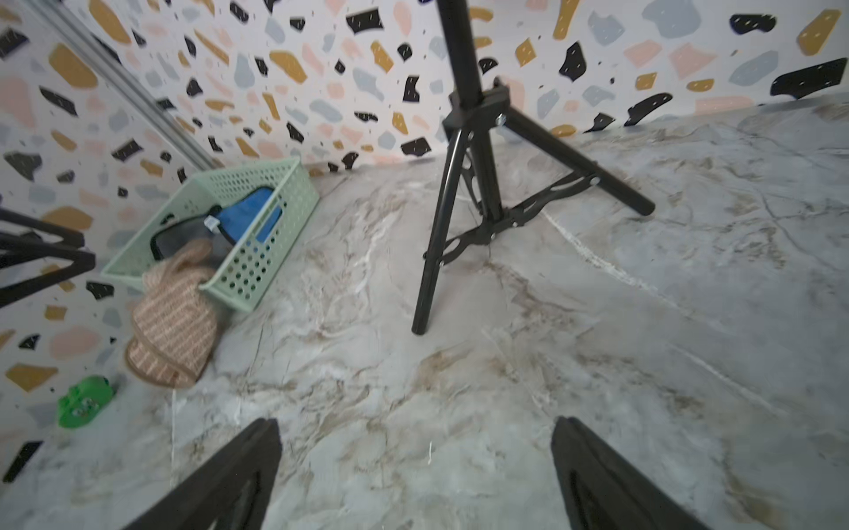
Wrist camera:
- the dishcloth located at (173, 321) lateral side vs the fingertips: left
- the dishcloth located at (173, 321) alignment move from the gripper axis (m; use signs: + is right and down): (-0.328, 0.153)
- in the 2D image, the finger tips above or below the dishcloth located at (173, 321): below
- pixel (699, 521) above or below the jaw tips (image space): below
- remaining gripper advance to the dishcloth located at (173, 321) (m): 0.254
